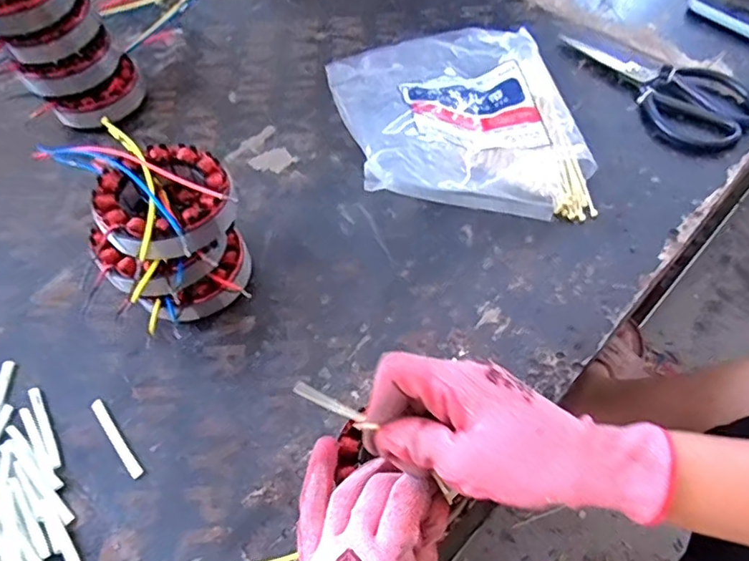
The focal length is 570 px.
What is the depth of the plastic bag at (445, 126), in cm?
50.0
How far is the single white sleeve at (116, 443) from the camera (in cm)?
38.4
